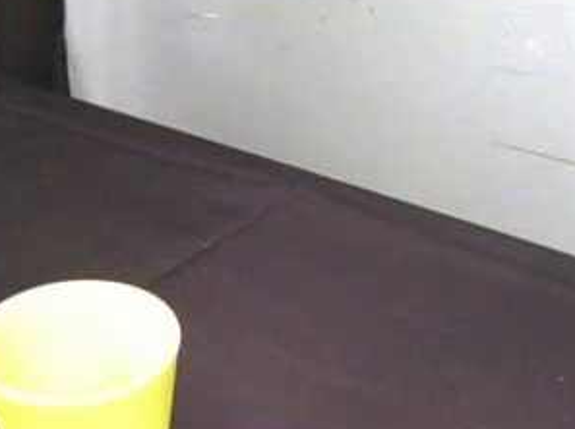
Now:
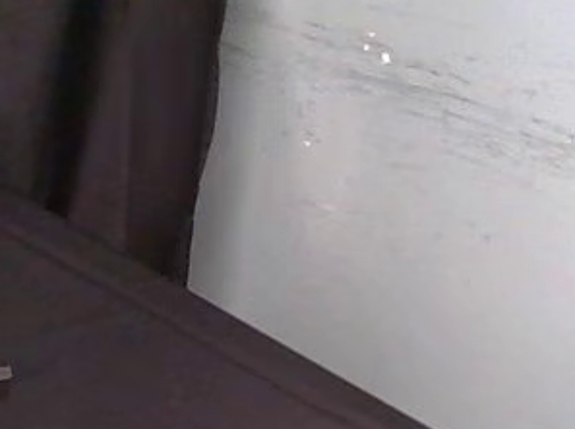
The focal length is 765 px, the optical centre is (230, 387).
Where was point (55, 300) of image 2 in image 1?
out of view
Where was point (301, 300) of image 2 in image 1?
[196, 125]
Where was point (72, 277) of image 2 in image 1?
out of view
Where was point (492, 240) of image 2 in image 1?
[375, 9]
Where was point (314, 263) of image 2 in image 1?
[203, 81]
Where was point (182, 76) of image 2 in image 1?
out of view
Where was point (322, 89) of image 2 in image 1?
out of view
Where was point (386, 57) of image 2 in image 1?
out of view
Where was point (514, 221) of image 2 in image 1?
out of view
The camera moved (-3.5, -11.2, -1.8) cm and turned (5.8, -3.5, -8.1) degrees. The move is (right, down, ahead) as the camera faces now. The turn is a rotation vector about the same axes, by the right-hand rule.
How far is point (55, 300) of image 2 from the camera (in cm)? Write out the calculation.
In image 1: out of view, so can't triangulate
Depth: about 65.1 cm
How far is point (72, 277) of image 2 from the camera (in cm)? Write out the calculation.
In image 1: out of view, so can't triangulate
Depth: about 68.9 cm
